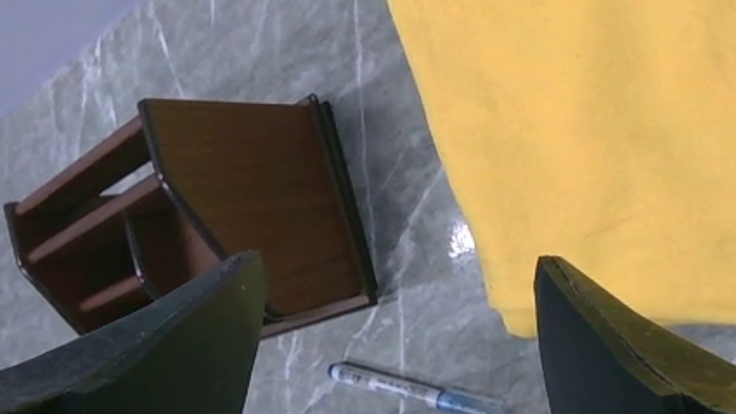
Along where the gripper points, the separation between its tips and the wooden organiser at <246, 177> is 17 centimeters.
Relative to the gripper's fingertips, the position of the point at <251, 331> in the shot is lower.
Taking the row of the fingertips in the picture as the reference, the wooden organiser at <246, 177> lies above it.
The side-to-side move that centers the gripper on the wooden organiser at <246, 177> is 10 centimeters left.
